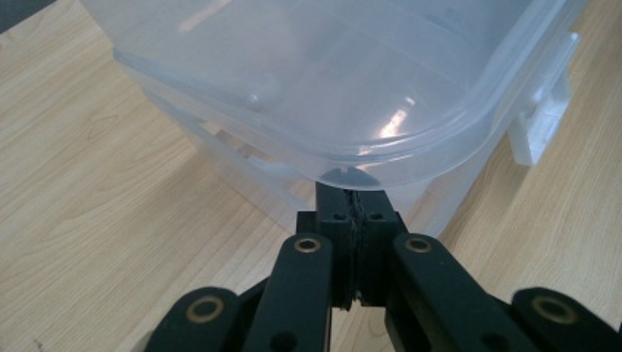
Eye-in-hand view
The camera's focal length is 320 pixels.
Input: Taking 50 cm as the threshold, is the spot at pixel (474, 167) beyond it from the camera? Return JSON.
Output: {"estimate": false}
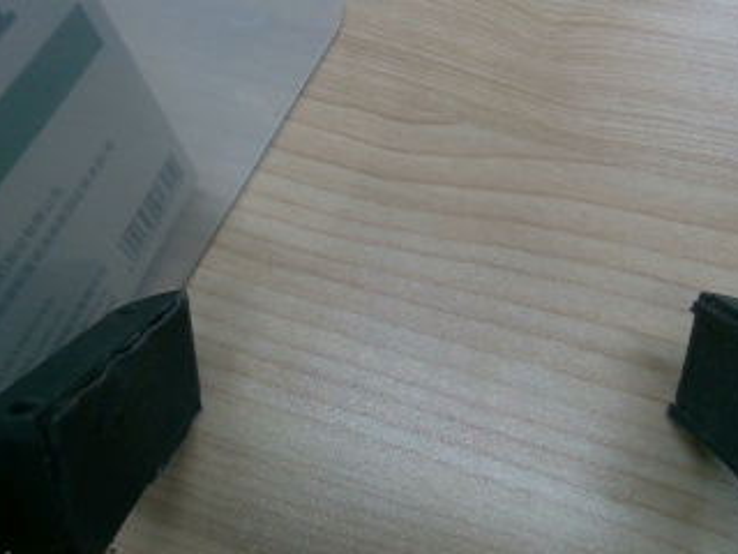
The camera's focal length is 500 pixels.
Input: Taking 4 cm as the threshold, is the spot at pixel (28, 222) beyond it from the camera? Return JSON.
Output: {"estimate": true}
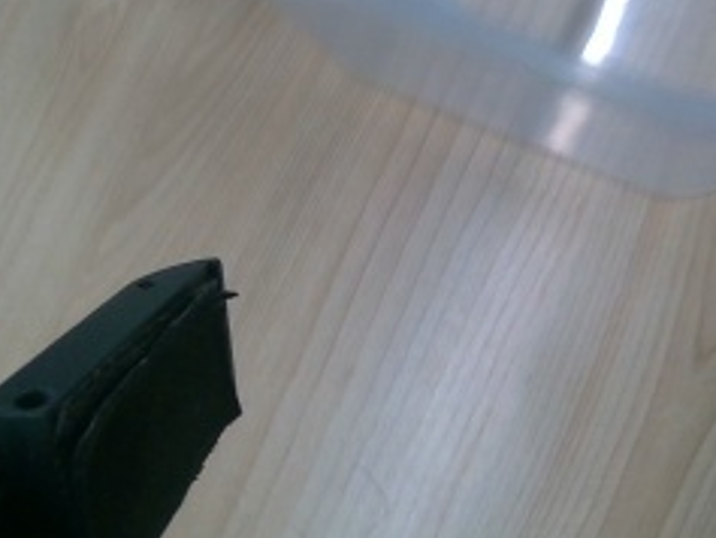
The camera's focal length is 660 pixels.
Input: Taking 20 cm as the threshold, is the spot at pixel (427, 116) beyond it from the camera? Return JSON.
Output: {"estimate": true}
